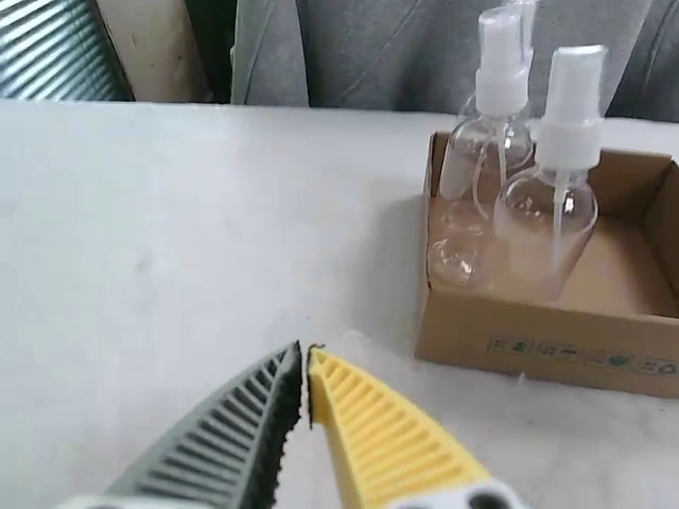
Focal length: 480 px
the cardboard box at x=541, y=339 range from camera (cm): 21.9
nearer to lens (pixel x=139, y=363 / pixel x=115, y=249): pixel x=139, y=363
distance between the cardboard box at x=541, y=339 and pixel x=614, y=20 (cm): 34.6
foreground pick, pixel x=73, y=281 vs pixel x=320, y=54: pixel x=73, y=281
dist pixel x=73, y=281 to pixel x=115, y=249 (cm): 3.3
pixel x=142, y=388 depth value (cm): 23.8
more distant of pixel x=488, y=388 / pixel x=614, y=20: pixel x=614, y=20
